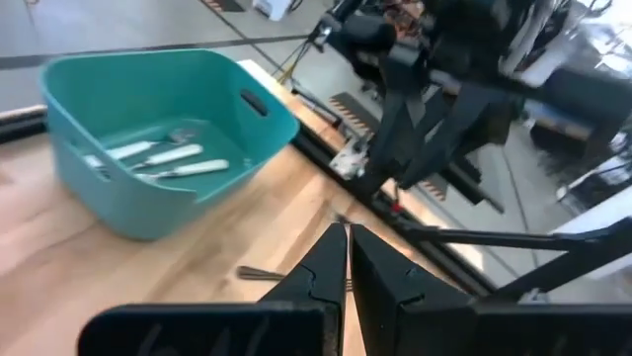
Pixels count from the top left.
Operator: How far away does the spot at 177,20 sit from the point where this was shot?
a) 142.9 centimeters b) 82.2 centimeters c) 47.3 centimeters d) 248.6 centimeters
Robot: d) 248.6 centimeters
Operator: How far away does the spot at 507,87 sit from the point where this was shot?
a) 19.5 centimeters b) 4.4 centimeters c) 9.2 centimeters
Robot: a) 19.5 centimeters
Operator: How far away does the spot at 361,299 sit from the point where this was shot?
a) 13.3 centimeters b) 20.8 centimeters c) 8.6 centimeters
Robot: c) 8.6 centimeters
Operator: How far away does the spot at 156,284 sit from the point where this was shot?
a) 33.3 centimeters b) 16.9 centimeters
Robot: a) 33.3 centimeters
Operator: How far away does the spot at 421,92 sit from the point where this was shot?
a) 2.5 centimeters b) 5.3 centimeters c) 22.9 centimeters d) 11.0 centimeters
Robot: c) 22.9 centimeters
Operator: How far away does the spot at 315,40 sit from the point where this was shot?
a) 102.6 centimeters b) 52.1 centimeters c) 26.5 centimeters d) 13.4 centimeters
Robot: a) 102.6 centimeters
